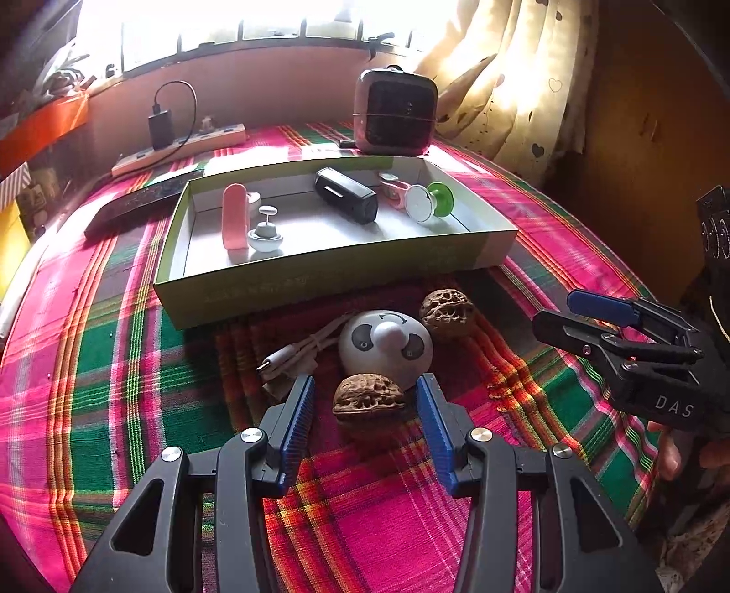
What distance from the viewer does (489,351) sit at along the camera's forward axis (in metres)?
0.15

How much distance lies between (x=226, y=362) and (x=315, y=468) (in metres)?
0.07

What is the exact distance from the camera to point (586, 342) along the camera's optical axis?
0.341 feet

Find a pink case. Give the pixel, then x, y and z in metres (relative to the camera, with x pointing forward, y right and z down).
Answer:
(235, 224), at (0.174, -0.090, -0.059)

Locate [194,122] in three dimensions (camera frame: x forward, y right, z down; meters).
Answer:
(0.423, -0.368, -0.405)

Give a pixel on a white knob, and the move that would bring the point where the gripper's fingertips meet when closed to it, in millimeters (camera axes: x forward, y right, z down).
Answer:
(265, 237), offset (45, -66, -83)

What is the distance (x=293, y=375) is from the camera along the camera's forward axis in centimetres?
12.3

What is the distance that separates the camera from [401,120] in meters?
0.32

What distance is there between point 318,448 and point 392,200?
0.22 meters

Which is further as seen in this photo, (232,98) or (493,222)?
(232,98)

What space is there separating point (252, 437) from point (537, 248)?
0.29 m

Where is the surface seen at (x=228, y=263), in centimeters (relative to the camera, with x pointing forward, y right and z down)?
(17.7, -9.4, -3.2)

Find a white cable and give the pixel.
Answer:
(292, 358)

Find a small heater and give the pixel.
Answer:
[395,117]

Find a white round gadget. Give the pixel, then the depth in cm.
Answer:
(386, 349), 12.5 cm

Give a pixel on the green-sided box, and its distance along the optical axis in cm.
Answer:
(320,278), 15.0 cm

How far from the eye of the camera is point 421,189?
8.41 inches

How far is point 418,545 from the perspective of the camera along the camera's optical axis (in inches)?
3.26

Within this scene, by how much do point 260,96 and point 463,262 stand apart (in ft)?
1.92

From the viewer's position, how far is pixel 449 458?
70 millimetres

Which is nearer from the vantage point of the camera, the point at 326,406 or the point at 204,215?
the point at 326,406

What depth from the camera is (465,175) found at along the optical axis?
0.36m

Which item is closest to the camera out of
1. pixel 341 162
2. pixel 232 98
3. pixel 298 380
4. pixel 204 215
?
pixel 298 380
